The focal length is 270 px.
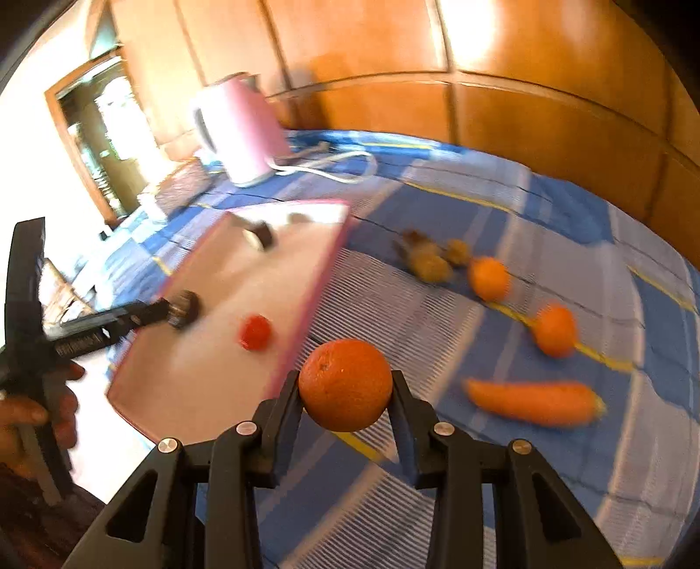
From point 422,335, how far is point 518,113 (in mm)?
397

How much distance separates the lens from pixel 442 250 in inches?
9.76

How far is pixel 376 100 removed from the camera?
1.340ft

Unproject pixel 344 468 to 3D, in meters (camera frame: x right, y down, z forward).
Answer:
(0.000, 0.104, 0.148)

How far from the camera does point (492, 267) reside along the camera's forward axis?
20.0 cm

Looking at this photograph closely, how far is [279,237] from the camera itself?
321mm

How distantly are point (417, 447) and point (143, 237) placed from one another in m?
0.72

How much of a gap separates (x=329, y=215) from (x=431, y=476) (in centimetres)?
30.1

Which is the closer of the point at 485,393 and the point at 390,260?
the point at 485,393

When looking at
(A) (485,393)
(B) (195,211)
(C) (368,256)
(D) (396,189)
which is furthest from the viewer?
(B) (195,211)

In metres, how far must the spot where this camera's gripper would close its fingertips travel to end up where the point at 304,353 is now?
0.09

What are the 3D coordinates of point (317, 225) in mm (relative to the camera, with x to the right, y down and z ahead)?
(-33, -99, 322)

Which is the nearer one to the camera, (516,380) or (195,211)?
(516,380)

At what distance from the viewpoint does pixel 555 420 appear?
0.12 metres

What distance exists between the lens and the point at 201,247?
1.022ft

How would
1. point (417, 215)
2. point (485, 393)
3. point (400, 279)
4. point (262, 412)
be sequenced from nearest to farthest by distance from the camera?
point (262, 412)
point (485, 393)
point (400, 279)
point (417, 215)

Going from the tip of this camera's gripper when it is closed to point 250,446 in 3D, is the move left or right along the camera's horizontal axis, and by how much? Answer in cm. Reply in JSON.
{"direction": "left", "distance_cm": 2.9}

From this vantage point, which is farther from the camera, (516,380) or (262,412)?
(516,380)

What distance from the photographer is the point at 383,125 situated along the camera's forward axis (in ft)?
1.46

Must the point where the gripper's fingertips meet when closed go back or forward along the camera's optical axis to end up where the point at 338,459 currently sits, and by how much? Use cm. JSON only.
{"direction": "forward", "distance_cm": 2.4}

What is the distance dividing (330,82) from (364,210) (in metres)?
0.36

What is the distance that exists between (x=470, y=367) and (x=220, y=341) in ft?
0.71

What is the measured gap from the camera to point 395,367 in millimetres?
189

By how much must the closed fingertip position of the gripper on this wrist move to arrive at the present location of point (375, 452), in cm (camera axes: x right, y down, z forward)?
(1.9, 5.7, 2.3)

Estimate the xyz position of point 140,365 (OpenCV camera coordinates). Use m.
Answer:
(-0.224, 0.066, 0.228)

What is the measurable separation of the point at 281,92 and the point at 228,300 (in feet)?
1.86

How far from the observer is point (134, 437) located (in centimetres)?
18.1
